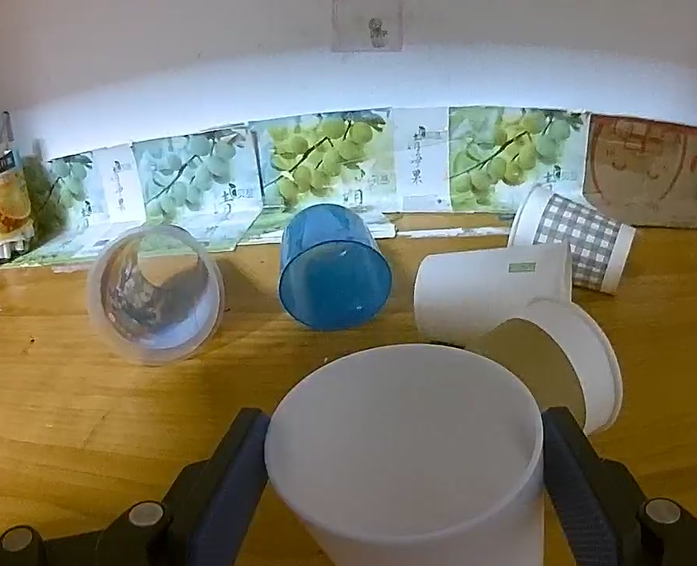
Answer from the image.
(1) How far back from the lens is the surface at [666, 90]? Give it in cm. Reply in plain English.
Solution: The camera sees the surface at [666, 90] at a depth of 43.5 cm.
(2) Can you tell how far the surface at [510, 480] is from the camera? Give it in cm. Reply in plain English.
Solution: The distance between the lens and the surface at [510, 480] is 8.7 cm.
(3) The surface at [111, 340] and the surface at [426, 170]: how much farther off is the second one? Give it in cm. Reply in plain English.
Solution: The surface at [426, 170] sits deeper in the scene than the surface at [111, 340], by 22.2 cm.
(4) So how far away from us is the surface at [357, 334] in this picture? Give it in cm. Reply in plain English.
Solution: Seen from the camera, the surface at [357, 334] lies at a depth of 32.0 cm.
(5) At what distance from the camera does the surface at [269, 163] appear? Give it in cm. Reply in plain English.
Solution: The surface at [269, 163] appears at a camera distance of 53.4 cm.
